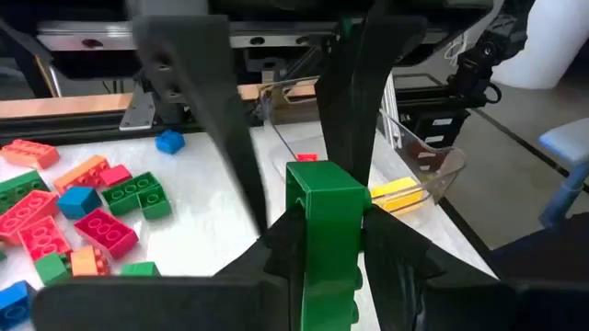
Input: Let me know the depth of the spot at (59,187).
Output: The spot at (59,187) appears at a camera distance of 368 mm.
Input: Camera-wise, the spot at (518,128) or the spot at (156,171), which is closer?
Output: Checking the spot at (518,128) against the spot at (156,171), the one with less depth is the spot at (156,171).
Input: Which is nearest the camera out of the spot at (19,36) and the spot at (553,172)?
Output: Of the spot at (19,36) and the spot at (553,172), the lower depth value goes to the spot at (19,36).
